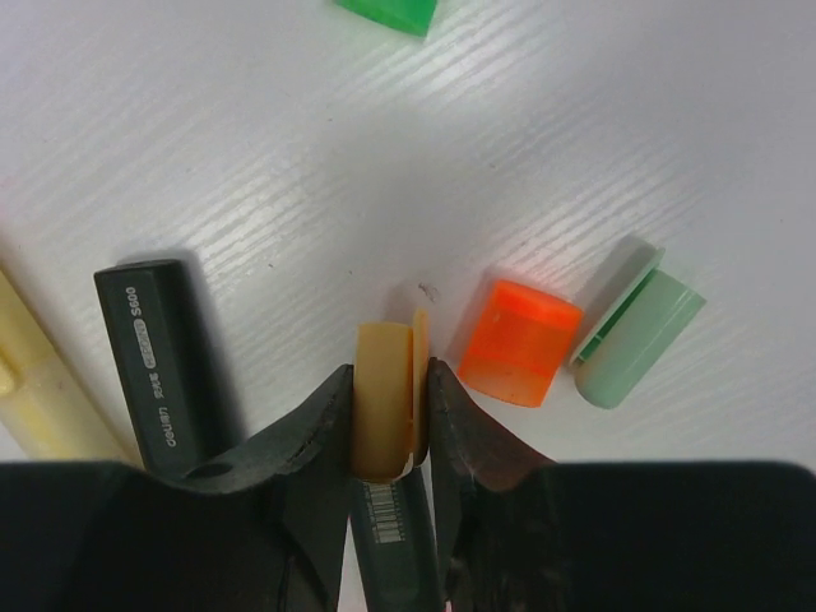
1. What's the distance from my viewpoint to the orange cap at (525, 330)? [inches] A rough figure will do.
The orange cap at (525, 330) sits about 5 inches away.
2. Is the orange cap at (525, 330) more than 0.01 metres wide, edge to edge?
Yes.
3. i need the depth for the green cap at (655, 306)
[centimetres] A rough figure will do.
13 centimetres from the camera.
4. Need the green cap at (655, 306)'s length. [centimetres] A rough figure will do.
My estimate is 4 centimetres.
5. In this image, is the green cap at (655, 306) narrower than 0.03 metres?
Yes.
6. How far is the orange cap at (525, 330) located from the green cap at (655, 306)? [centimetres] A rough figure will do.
~3 centimetres
